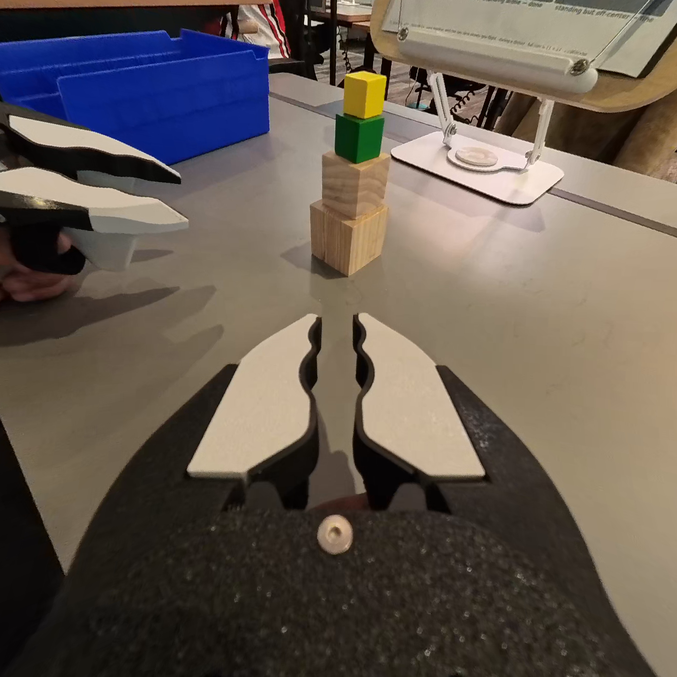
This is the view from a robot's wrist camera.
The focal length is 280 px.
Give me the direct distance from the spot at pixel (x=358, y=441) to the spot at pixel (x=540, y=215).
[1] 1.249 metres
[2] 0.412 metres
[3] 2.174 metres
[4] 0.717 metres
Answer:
[2] 0.412 metres
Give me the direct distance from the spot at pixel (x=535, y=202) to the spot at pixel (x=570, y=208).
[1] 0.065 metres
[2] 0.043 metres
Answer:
[2] 0.043 metres
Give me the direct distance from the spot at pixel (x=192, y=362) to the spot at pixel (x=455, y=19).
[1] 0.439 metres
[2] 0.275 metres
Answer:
[1] 0.439 metres
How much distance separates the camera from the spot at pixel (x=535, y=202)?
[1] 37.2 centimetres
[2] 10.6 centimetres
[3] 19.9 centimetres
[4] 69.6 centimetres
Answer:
[1] 37.2 centimetres
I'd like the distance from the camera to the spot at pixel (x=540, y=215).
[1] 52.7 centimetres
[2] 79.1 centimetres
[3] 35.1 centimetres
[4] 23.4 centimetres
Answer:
[3] 35.1 centimetres
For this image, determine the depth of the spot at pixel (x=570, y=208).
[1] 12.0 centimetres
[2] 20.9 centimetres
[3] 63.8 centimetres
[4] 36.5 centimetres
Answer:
[4] 36.5 centimetres
